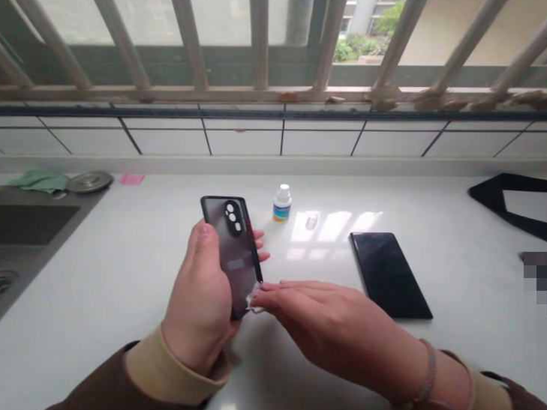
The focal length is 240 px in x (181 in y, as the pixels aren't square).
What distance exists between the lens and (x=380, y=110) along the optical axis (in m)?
0.412

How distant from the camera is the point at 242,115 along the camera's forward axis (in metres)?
0.412

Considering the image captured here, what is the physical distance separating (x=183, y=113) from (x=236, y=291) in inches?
15.27

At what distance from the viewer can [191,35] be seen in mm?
320

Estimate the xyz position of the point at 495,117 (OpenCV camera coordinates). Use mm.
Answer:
(394, -210, 432)

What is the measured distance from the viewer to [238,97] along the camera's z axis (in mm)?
393

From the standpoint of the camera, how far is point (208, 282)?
0.209m

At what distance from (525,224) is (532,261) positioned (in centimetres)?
11.1

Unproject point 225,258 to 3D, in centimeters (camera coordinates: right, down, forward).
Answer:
(-5.2, 7.7, 26.4)

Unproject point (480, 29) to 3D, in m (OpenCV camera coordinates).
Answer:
(0.283, -0.320, 0.322)

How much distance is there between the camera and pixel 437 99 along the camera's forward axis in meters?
0.399

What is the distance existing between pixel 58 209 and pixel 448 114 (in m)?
0.769

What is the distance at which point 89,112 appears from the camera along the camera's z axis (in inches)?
15.94

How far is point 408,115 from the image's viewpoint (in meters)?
0.423

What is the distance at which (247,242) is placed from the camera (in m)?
0.305

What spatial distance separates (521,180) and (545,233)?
17.4 cm

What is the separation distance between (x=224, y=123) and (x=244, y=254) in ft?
1.042
